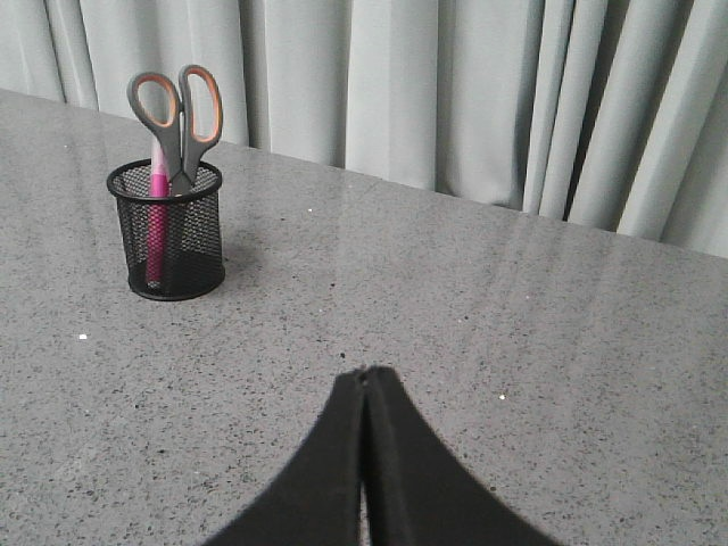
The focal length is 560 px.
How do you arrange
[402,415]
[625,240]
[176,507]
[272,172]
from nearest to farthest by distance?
[402,415] → [176,507] → [625,240] → [272,172]

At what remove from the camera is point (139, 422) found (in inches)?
14.04

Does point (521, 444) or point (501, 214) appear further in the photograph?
point (501, 214)

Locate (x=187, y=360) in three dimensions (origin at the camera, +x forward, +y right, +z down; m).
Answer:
(0.410, -0.133, 0.073)

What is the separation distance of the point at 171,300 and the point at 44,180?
30.4cm

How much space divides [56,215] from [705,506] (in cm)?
61.1

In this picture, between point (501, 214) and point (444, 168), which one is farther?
point (444, 168)

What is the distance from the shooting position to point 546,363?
440mm

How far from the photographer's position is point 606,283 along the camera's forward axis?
55.3 centimetres

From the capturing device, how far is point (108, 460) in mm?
331

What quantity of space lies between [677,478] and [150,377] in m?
0.353

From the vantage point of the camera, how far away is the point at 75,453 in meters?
0.333

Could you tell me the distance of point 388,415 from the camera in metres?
0.091

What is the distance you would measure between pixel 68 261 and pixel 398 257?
12.10 inches

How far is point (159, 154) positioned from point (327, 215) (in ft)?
0.684

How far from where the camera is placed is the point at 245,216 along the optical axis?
0.616m

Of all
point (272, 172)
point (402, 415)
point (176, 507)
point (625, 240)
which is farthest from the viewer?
point (272, 172)

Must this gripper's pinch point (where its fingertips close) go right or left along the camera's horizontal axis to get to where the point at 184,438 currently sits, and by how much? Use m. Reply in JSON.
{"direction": "left", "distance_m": 0.115}

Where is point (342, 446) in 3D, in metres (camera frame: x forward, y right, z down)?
(0.083, -0.004, 0.027)

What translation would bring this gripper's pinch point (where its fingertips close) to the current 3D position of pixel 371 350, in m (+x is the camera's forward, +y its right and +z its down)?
(0.318, 0.002, 0.039)

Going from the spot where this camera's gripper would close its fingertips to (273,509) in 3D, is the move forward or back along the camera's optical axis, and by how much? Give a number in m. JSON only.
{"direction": "back", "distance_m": 0.050}

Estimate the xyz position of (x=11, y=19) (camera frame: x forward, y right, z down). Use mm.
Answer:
(864, -550, -372)

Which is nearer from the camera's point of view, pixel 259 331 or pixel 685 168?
pixel 259 331

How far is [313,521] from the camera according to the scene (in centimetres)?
6.5

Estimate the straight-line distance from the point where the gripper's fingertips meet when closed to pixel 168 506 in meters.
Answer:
0.244

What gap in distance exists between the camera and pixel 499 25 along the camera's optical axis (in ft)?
2.109
